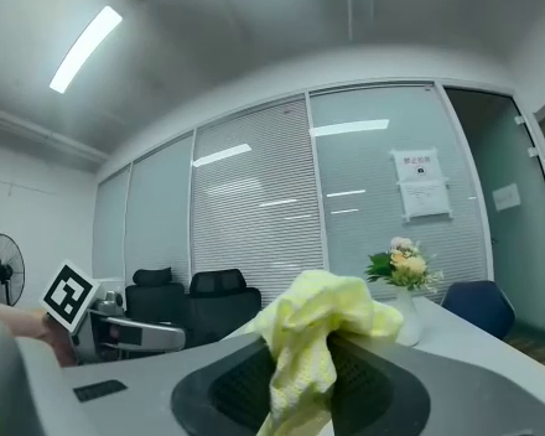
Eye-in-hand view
Estimate depth: pixel <389, 346>. I need it in cm. A rough figure will do. Reply in plain English. Answer: Measured from the camera, pixel <389, 346> is 6 cm away.
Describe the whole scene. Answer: This is a wide-angle view of a room with white walls, a ceiling light and a row of glass partitions, some with blinds behind them. A pale yellow cloth is held up close to the camera, with a white table and a vase of flowers behind it. There are black chairs further back, a fan at the left edge and a black-and-white square marker on the left side.
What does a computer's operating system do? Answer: It manages the computer's hardware and lets other programs run on it.
how far away is pixel <398, 242> from the camera in this shot
I need it in cm. A rough figure will do. Reply in plain English. Answer: The range from the camera to pixel <398, 242> is 55 cm.
How long would a straight line from the cloth seen at <311, 348> to pixel <218, 149> be in cm? A rough figure will do. Reply in plain English. Answer: Between the cloth seen at <311, 348> and pixel <218, 149>, the distance is 177 cm.
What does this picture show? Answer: A gripper holds a crumpled pale yellow cloth in an office-like room with glass partitions, black chairs and a vase of flowers on a white table.
nearer the camera? pixel <211, 275> or the cloth seen at <311, 348>
Reply in plain English. Answer: Checking pixel <211, 275> against the cloth seen at <311, 348>, the one with less depth is the cloth seen at <311, 348>.
